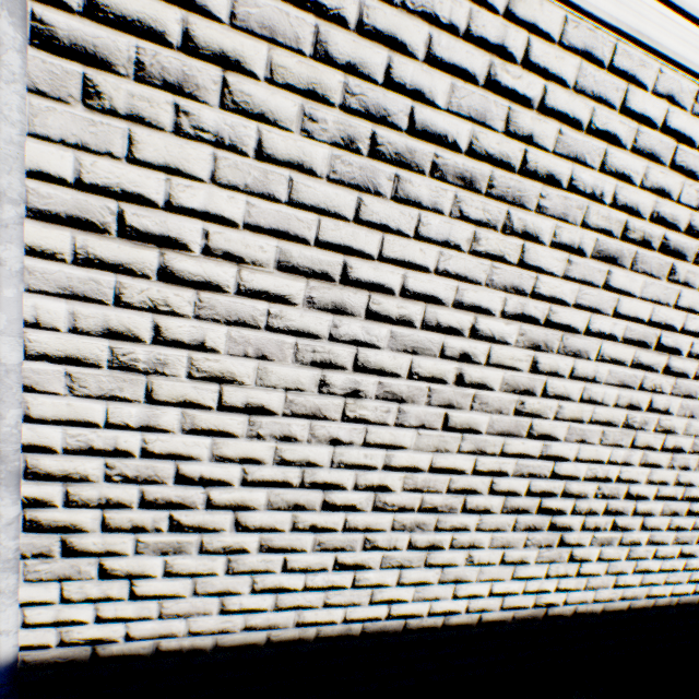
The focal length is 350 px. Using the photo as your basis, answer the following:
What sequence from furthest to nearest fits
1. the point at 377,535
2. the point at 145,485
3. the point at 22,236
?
the point at 377,535, the point at 145,485, the point at 22,236

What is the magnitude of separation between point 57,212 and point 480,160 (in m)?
1.50

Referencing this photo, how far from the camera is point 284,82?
1.16m

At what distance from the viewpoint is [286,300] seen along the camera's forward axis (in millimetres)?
1351

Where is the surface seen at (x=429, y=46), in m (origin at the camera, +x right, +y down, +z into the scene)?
(0.28, -1.07, 1.24)

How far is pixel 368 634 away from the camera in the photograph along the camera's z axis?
194 centimetres

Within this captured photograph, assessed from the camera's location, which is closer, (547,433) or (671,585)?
(547,433)

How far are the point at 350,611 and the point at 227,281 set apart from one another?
180 centimetres

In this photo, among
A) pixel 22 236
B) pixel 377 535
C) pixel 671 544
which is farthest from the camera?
pixel 671 544

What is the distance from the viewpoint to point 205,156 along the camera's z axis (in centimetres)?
116

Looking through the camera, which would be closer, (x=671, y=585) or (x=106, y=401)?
(x=106, y=401)

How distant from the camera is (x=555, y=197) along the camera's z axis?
151 cm

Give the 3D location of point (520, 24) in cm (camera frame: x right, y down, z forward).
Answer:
(63, -120, 129)

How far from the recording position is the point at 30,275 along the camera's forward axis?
3.71ft

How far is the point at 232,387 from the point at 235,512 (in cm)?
59

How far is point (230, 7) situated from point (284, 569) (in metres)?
2.20

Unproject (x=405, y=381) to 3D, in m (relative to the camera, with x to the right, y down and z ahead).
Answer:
(0.25, 0.15, 1.57)

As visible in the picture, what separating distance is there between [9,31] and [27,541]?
5.62 feet

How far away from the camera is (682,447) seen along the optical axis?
2.18m

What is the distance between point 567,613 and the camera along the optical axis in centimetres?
235

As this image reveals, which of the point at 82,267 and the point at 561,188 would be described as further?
the point at 561,188

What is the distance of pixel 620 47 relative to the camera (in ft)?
4.62

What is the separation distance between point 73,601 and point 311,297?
1614 mm
